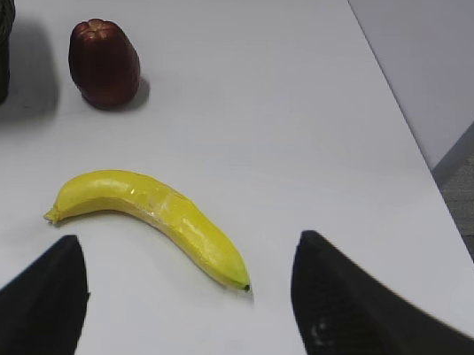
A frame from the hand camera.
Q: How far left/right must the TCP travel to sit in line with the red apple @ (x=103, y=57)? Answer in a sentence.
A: To line the gripper up with the red apple @ (x=103, y=57), it needs to move 7.7cm to the left.
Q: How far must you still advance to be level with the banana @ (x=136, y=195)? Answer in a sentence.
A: Along the gripper's pointing direction, the banana @ (x=136, y=195) lies ahead of the fingertips by 21.9cm.
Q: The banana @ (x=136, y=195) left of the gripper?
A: Yes.
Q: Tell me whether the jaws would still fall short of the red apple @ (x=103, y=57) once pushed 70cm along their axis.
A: No.
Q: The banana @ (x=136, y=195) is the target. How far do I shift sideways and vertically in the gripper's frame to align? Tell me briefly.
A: Move 4.2cm to the left and 8.5cm down.
